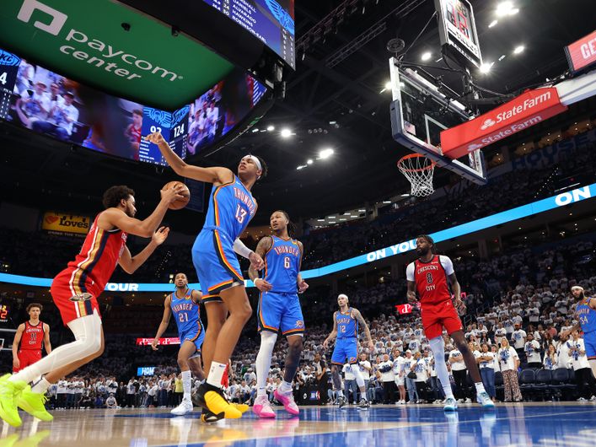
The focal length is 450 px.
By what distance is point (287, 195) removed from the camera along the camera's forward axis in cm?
3065

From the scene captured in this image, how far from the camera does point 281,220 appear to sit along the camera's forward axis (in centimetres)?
526

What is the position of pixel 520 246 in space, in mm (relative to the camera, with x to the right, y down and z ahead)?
(11136, 1160, 22303)

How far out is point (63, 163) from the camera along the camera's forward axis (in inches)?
966

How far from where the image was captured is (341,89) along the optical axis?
17.4 meters

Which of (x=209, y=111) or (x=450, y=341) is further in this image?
(x=450, y=341)

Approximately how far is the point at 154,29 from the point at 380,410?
6.08m

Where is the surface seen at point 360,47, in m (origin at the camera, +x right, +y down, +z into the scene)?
(2.03, -5.70, 14.59)

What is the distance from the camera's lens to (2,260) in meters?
26.6

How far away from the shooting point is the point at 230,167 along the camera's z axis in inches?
928

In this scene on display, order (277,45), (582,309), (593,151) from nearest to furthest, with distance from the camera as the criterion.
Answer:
(277,45) < (582,309) < (593,151)

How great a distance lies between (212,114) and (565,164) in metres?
18.3

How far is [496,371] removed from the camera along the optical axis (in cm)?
1042

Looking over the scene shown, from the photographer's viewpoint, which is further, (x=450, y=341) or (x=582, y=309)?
(x=450, y=341)

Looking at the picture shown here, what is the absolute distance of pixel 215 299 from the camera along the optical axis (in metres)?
3.58

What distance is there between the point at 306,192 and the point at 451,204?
9972 millimetres

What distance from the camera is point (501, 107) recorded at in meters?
7.74

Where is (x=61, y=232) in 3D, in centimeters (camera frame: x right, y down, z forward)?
(-1583, 59, 3069)

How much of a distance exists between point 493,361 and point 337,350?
14.0 feet

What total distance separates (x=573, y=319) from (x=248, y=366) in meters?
13.7

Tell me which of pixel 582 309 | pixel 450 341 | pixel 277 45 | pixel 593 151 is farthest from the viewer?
pixel 593 151

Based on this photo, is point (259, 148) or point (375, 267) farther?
point (375, 267)

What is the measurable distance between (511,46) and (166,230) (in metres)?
16.3
